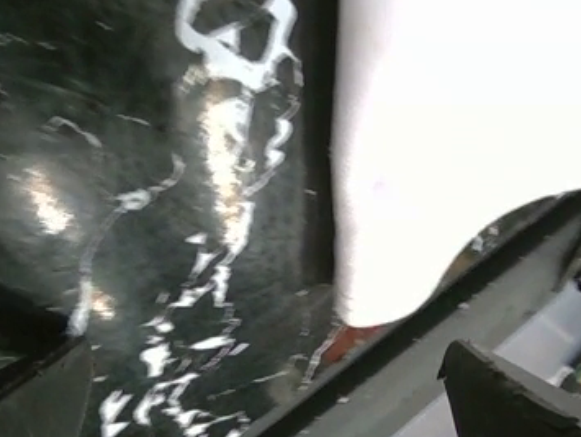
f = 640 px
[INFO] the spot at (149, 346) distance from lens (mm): 168
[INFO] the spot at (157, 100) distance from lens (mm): 120
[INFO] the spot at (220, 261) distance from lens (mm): 166
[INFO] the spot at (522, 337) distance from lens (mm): 498
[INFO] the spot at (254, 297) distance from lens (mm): 190
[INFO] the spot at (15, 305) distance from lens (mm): 127
